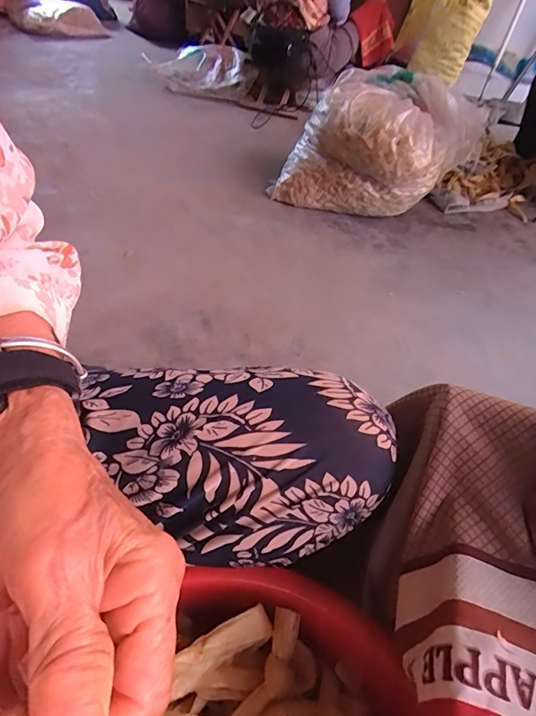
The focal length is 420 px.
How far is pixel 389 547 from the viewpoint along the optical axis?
1.067 ft

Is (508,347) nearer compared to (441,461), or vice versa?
(441,461)

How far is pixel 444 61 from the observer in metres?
2.022

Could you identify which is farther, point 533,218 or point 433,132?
point 533,218

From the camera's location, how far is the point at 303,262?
1.143 m

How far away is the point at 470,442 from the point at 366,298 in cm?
82.6

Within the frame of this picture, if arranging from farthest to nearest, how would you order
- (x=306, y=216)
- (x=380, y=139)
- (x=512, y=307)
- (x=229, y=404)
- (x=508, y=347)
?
(x=306, y=216), (x=380, y=139), (x=512, y=307), (x=508, y=347), (x=229, y=404)

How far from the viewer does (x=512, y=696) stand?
18.8cm

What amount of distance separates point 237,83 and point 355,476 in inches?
97.43

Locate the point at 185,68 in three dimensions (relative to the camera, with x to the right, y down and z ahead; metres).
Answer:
(-0.449, -1.566, 2.280)

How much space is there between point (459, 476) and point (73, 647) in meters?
0.220

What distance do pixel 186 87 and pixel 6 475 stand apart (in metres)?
2.497

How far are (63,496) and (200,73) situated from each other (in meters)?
2.686

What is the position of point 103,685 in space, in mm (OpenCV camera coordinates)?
(-49, 98, 126)

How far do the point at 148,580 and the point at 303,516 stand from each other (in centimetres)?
11.8

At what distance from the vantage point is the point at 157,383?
270 millimetres

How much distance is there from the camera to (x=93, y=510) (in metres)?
0.149

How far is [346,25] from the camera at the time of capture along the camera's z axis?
199.5 cm

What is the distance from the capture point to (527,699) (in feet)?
0.616

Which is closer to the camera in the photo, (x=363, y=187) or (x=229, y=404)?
(x=229, y=404)

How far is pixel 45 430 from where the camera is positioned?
169mm

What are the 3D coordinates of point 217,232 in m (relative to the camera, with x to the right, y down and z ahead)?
(-0.151, -0.376, 1.265)

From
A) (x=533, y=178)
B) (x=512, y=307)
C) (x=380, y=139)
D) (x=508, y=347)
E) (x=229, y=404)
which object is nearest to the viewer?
(x=229, y=404)
